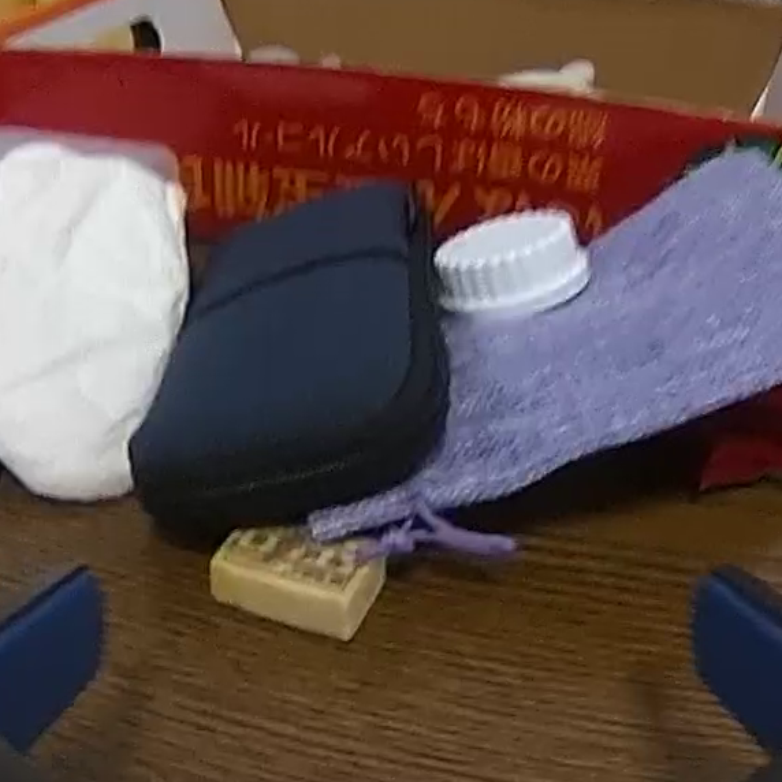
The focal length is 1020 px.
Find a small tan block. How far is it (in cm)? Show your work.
Position in the image: (297, 578)
Edges: (214, 555), (376, 599)
Size in the image = sqrt((376 - 214)^2 + (599 - 555)^2) = 168 px
Actual size: about 3.4 cm
Depth = focal length * actual size / size in the image = 1020 * 3.4 / 168 = 20.6 cm
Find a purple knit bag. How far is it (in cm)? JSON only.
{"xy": [677, 330], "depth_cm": 21.7}
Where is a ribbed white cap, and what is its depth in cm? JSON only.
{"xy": [513, 264], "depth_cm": 25.5}
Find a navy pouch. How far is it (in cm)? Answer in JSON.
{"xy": [301, 357], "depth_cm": 21.9}
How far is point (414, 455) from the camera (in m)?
0.201
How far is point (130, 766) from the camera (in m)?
0.168
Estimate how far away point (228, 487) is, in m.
0.200
